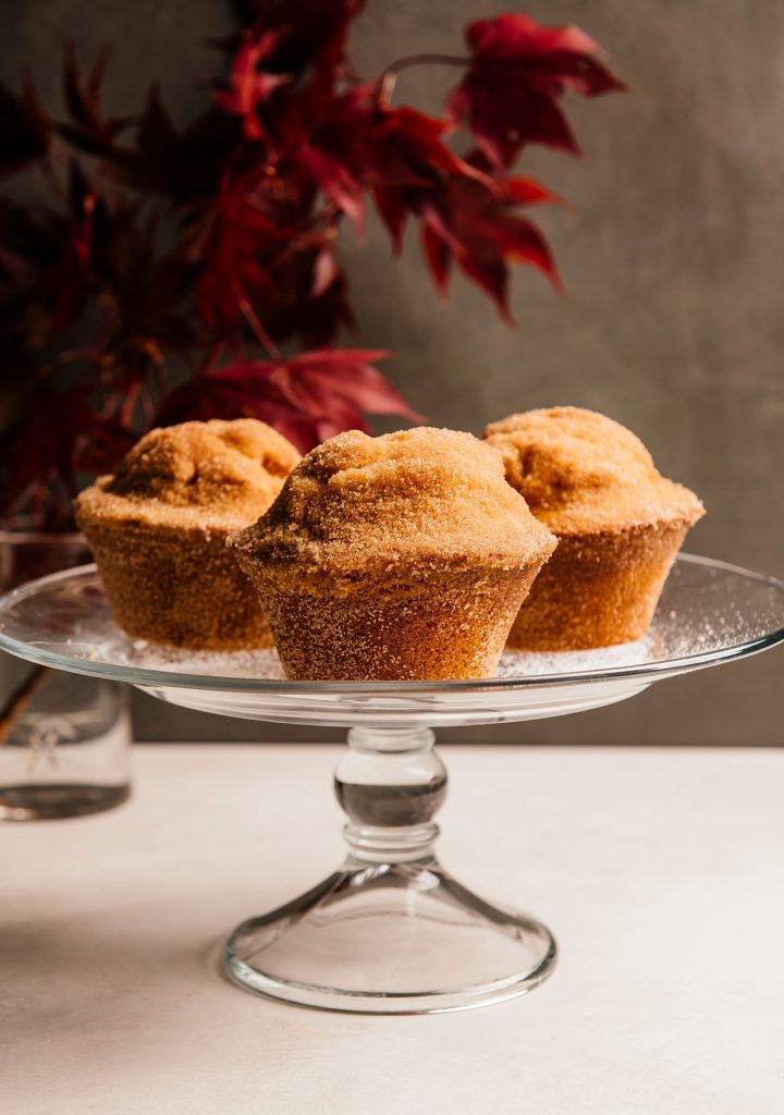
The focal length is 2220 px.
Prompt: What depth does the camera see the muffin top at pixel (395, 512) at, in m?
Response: approximately 0.588 metres

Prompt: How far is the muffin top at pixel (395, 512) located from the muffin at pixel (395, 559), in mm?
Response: approximately 17 millimetres

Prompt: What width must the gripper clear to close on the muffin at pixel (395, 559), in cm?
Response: approximately 7.8 centimetres

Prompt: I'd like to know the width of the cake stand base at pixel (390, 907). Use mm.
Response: approximately 91 millimetres

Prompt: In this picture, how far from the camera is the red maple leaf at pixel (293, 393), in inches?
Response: approximately 28.5 inches

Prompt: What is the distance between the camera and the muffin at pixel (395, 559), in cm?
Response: approximately 57.7 centimetres

